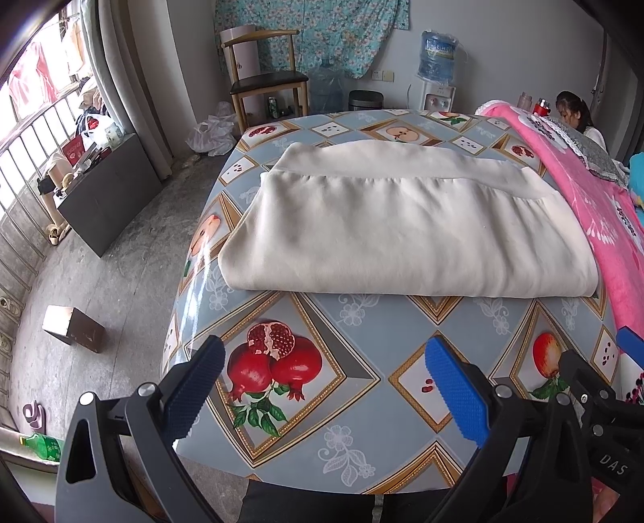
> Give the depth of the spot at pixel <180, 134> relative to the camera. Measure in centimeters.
123.6 cm
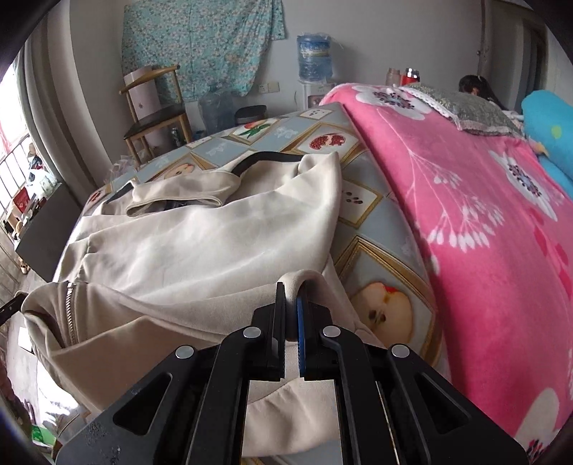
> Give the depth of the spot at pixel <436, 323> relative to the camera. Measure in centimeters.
15.0 cm
